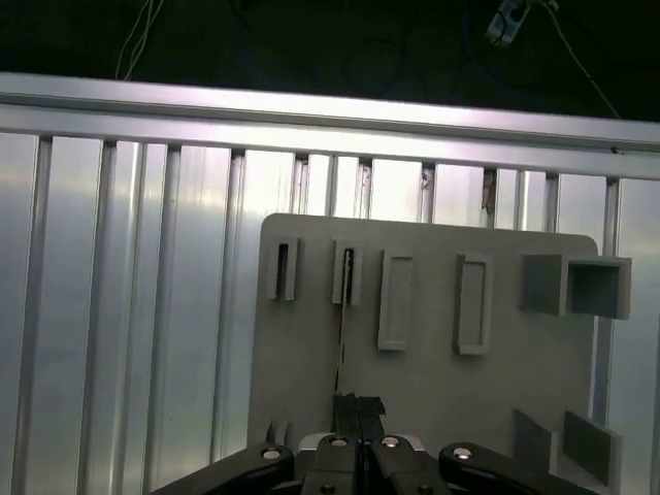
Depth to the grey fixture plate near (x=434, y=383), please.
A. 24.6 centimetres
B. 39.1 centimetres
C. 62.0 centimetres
A.
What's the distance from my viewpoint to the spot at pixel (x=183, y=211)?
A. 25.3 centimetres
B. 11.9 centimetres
A.
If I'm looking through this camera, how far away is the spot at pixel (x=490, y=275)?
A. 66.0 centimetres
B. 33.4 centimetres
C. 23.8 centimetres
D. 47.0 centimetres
C.
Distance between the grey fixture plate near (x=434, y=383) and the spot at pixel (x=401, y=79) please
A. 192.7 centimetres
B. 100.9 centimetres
B.
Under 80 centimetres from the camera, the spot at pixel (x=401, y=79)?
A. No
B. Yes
A.
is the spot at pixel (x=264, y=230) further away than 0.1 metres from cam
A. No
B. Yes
B.
